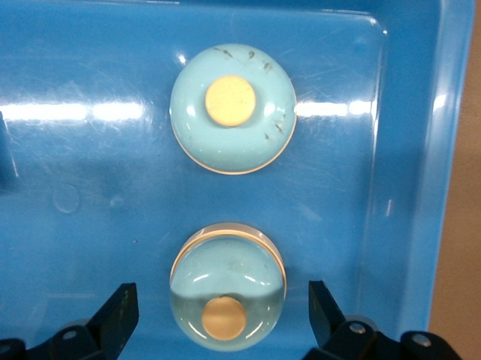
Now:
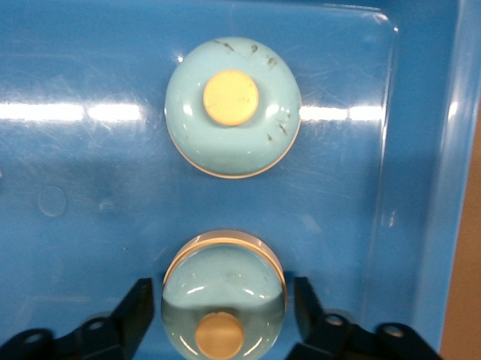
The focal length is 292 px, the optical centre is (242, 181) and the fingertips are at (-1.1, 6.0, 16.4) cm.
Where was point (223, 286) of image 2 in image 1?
[226, 273]
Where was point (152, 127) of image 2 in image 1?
[158, 127]
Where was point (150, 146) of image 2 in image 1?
[156, 146]
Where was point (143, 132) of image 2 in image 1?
[150, 132]
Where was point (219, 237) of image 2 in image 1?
[222, 229]
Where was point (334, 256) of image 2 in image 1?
[330, 246]
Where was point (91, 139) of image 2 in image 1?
[101, 140]
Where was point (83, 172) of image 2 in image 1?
[95, 171]
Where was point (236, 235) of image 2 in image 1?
[238, 227]
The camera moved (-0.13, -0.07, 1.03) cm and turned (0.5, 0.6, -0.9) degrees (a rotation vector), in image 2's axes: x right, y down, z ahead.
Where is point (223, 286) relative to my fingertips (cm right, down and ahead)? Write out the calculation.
In image 1: (226, 273)
Lens distortion: small
Corrected for the turn = (226, 273) rotated by (-0.5, -0.6, 0.9) degrees = (221, 276)
Parallax in y = 276 - 286 = -10 px
Pixels from centre = 276 - 181 = 95 px
Depth = (focal length * move down - pixels from centre * move ahead) / parallax = (292 * (-0.07) - 95 * 1.03) / (-10) = (-20.44 - 97.85) / (-10) = -118.29 / (-10) = 11.8 cm
Right of the camera = (x - centre x) * depth / focal length = (223 - 242) * 11.8 / 292 = -0.8 cm
Down from the camera = (y - centre y) * depth / focal length = (286 - 181) * 11.8 / 292 = 4.2 cm
From the fingertips = (right, down, depth) - fingertips = (-0.8, 4.2, 11.8) - (-1.1, 6.0, 16.4) = (0.3, -1.8, -4.6) cm
Between the fingers? no
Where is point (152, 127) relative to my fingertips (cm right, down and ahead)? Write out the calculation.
In image 1: (158, 127)
Lens distortion: small
Corrected for the turn = (158, 127) rotated by (-0.5, -0.6, 0.9) degrees = (156, 128)
Parallax in x = 156 - 152 = 4 px, too small to triangulate
Depth ~ 14.8 cm
Right of the camera = (x - centre x) * depth / focal length = (152 - 242) * 14.8 / 292 = -4.6 cm
Down from the camera = (y - centre y) * depth / focal length = (127 - 181) * 14.8 / 292 = -2.7 cm
From the fingertips = (right, down, depth) - fingertips = (-4.6, -2.7, 14.8) - (-1.1, 6.0, 16.4) = (-3.5, -8.7, -1.6) cm
Between the fingers? no
